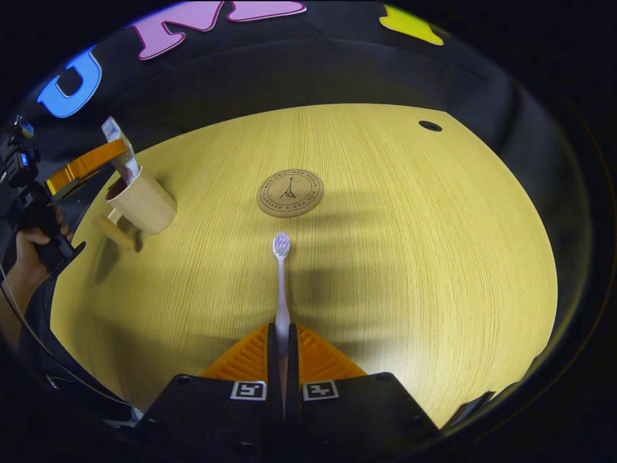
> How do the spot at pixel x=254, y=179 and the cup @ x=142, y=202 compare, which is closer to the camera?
cup @ x=142, y=202
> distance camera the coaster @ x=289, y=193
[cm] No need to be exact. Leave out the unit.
28
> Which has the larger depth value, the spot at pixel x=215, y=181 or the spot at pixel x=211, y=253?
spot at pixel x=215, y=181
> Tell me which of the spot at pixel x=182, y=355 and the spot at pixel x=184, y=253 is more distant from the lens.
spot at pixel x=184, y=253
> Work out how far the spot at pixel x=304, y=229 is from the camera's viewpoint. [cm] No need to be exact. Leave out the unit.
24
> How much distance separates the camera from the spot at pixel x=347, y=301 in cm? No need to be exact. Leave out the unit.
19
